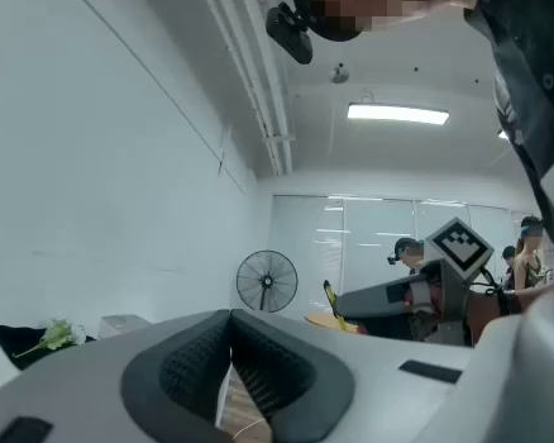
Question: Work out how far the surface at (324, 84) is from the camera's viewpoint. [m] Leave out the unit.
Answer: 2.125

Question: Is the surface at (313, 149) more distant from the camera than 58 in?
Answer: yes

